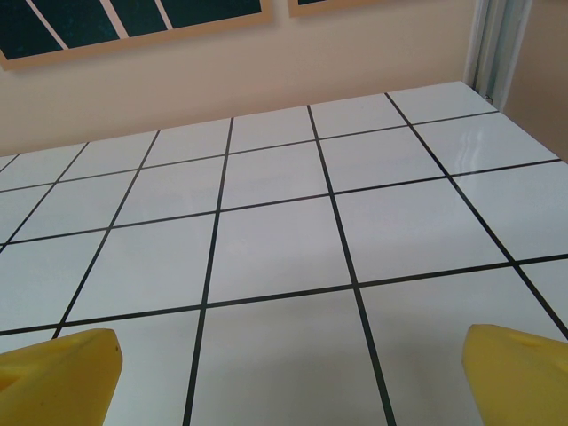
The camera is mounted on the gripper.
Tell me: the spot at 376,237 or the spot at 192,352, which is nearer the camera? The spot at 192,352.
Are the camera and the spot at 519,43 less than 200mm apart? Return a boolean. False
The spot at 514,206 is it farther from camera than the spot at 390,170? Return a boolean. False
Compute the depth of the spot at 370,24 in camera coordinates. Give it in mm. 416mm.
Q: distance between the spot at 398,366 and the spot at 514,206 (mm)? 159mm.
What's the camera's distance to the spot at 398,366 (mm)? 181mm.
